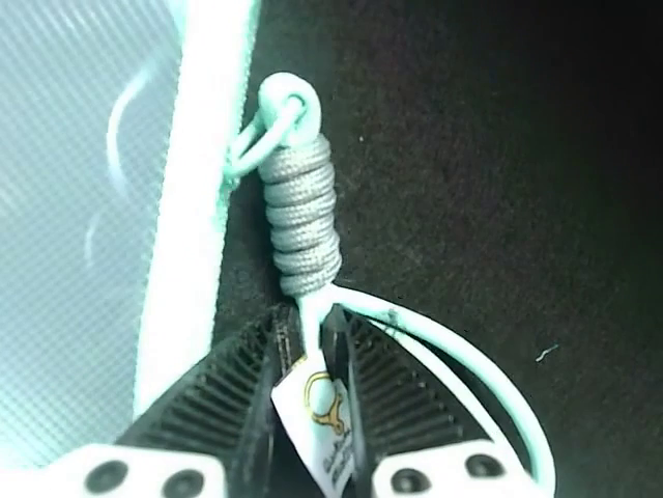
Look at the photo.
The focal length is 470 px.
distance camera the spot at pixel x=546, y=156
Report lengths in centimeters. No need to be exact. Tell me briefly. Estimated at 15 cm.
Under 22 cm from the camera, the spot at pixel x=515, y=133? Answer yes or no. yes
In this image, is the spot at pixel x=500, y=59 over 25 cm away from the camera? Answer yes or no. no
